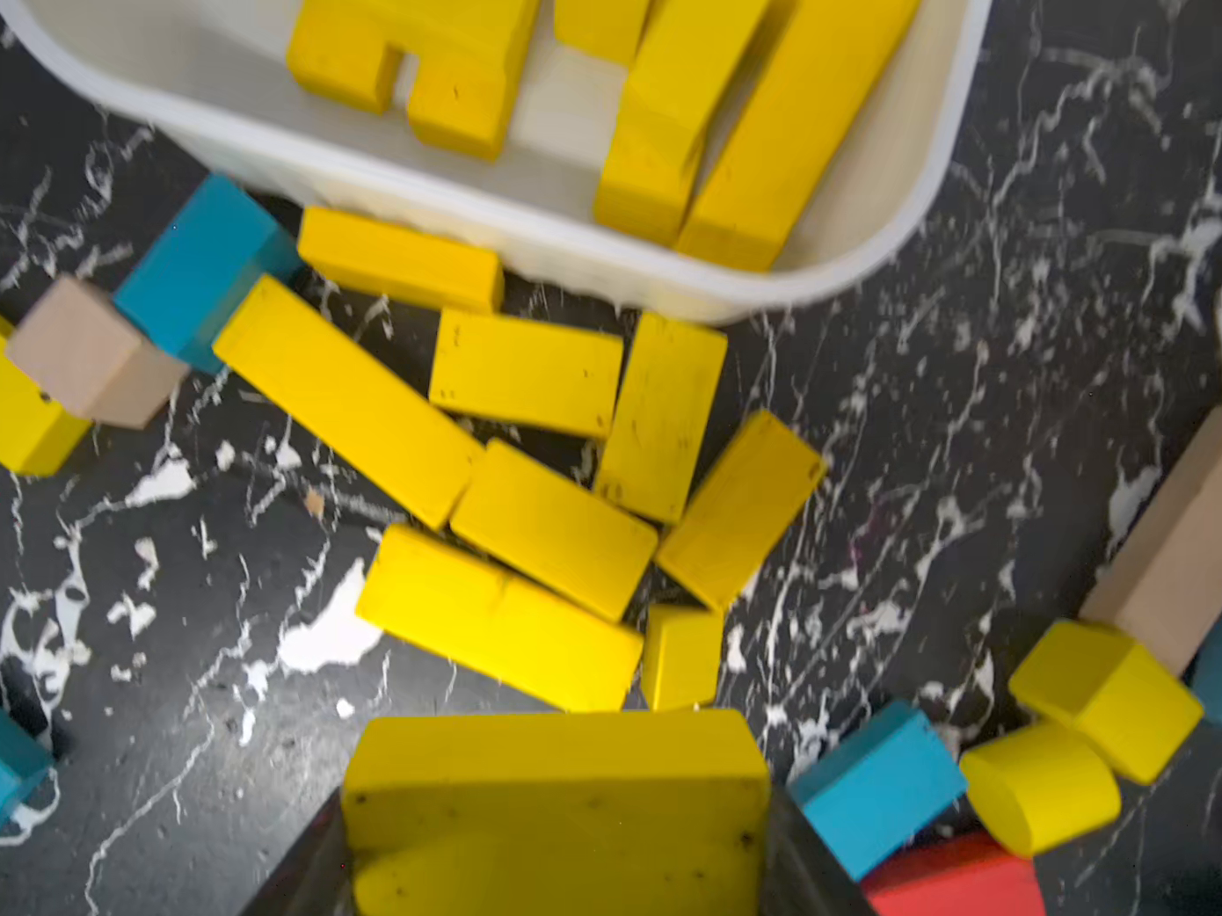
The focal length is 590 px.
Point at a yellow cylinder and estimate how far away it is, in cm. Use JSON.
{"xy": [1042, 786], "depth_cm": 18.5}
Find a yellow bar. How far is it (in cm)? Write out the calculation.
Pixel: (280, 343)
Edge pixels: (322, 439), (382, 365)
Apparent size = sqrt((382 - 322)**2 + (439 - 365)**2) = 95 px
Real size ~ 2.9 cm
Distance from the camera = focal length * real size / apparent size = 590 * 2.9 / 95 = 18.0 cm
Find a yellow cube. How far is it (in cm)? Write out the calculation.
Pixel: (1088, 676)
Edge pixels: (1079, 734), (1142, 646)
Apparent size = sqrt((1142 - 1079)**2 + (734 - 646)**2) = 108 px
Real size ~ 3.2 cm
Distance from the camera = focal length * real size / apparent size = 590 * 3.2 / 108 = 17.5 cm
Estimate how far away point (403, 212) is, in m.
0.17
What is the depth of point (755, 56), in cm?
18.6
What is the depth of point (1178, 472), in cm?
21.3
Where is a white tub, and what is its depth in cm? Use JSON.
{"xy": [156, 27], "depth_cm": 18.4}
